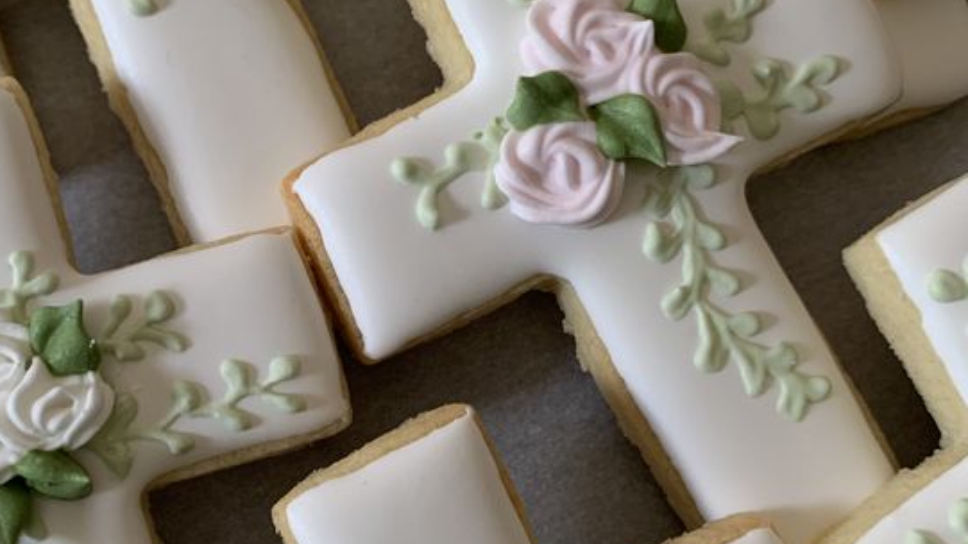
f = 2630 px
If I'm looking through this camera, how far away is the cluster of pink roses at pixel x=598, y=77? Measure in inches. About 12.6in.
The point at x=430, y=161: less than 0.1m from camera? no
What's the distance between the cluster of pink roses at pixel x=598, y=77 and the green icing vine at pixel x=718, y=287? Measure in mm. approx 30mm
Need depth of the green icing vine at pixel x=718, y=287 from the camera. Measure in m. That's 0.324m.
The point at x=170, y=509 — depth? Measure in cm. 33.0cm, roughly.
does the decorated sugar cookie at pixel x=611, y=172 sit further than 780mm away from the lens no
